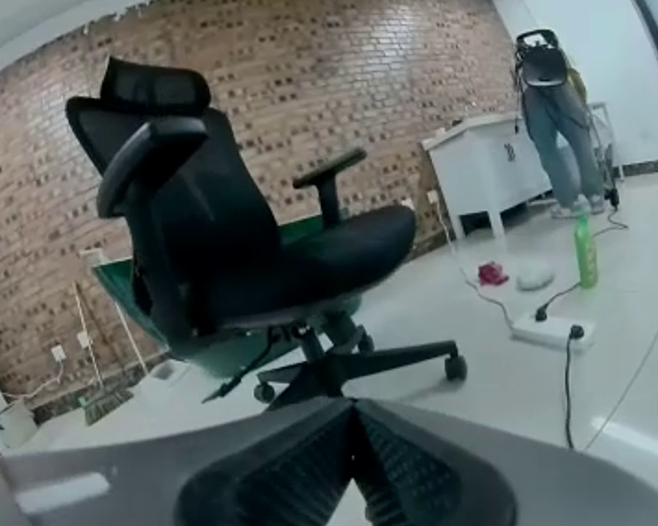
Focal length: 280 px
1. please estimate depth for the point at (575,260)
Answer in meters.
I'd estimate 0.914 meters.
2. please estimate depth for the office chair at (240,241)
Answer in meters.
I'd estimate 0.765 meters.
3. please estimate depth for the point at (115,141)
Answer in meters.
I'd estimate 0.575 meters.
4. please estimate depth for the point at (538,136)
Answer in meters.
I'd estimate 1.333 meters.
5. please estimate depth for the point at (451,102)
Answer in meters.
I'd estimate 2.030 meters.
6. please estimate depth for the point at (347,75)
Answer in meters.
I'd estimate 1.780 meters.
